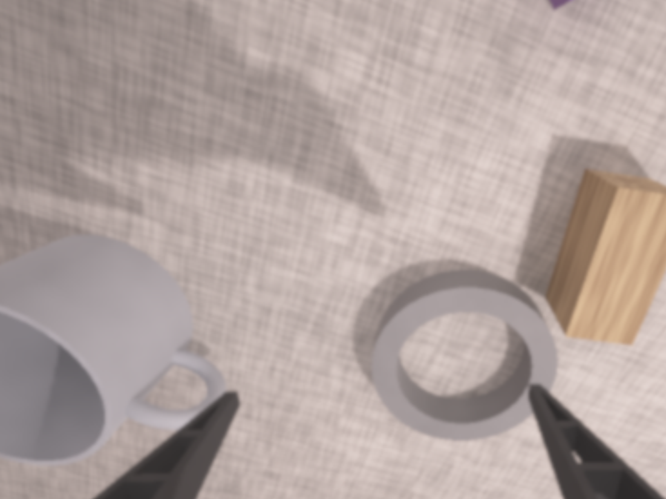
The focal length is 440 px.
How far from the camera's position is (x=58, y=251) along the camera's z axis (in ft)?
0.809

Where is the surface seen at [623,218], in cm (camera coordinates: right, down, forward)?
(12.2, -1.3, 16.7)

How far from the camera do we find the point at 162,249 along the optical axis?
0.266 meters

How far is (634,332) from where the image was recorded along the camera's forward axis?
0.593 ft

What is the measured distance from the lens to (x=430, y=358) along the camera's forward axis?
25.6cm

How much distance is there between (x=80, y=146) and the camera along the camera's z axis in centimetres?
25.4

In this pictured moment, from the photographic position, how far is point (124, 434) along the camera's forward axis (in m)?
0.323

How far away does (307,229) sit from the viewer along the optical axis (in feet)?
0.802

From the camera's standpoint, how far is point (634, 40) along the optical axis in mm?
185
